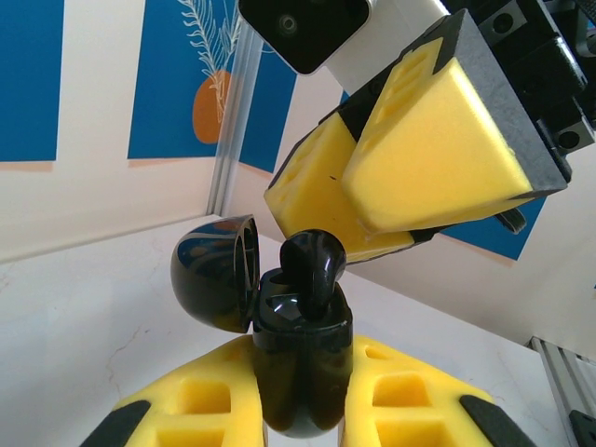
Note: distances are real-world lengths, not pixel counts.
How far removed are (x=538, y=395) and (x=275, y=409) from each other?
0.579m

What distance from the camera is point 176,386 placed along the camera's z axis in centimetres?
7.1

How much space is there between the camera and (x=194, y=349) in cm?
41.8

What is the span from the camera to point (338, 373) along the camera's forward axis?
0.077 metres

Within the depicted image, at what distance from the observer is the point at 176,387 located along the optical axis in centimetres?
7.1

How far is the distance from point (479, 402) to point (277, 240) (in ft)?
2.615

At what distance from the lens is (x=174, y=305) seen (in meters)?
0.487

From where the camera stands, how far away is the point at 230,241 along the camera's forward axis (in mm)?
93

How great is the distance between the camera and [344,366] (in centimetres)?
7.7

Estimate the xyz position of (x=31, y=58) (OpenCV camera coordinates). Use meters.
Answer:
(-0.334, -0.206, 0.453)

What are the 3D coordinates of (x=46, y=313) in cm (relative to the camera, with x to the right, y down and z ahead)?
(-28.6, 10.2, 41.1)

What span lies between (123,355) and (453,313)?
605 millimetres

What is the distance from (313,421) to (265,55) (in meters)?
0.840

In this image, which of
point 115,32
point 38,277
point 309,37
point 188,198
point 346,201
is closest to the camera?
point 346,201

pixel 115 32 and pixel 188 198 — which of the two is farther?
pixel 188 198

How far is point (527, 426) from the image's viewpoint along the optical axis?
0.437 metres

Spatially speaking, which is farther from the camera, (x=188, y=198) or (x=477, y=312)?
(x=188, y=198)

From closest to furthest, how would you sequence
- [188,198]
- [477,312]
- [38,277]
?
[38,277] → [477,312] → [188,198]

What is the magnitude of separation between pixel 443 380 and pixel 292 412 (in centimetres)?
3.2

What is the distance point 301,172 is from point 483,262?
67.6 cm

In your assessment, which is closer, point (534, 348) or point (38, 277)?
point (38, 277)

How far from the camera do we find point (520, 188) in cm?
7.6

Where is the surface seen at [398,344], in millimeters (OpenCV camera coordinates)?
(147, 178, 538)
